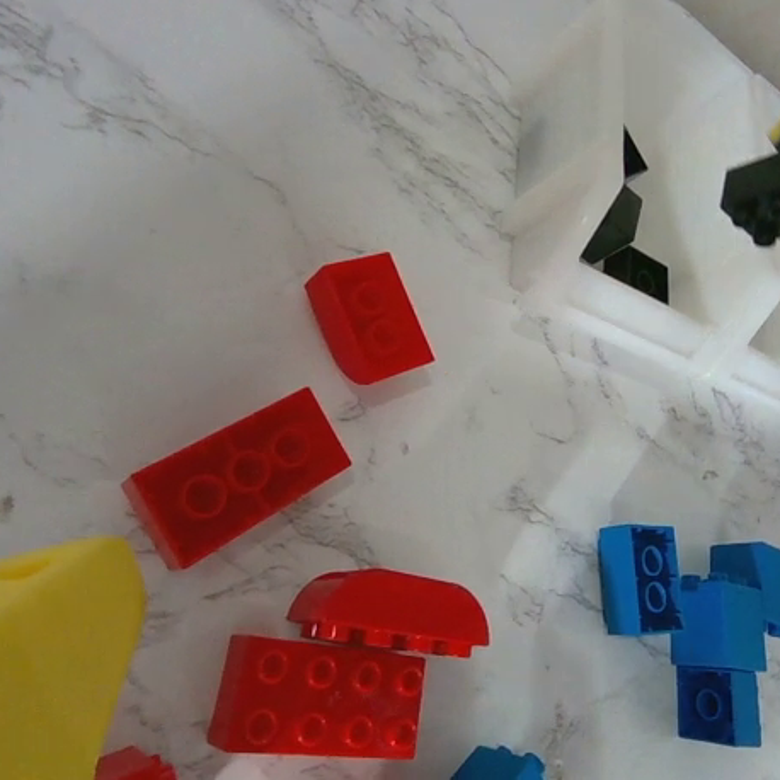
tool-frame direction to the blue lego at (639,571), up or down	Down
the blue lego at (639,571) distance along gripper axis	15.1 centimetres
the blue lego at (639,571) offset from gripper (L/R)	Right 7.4 centimetres
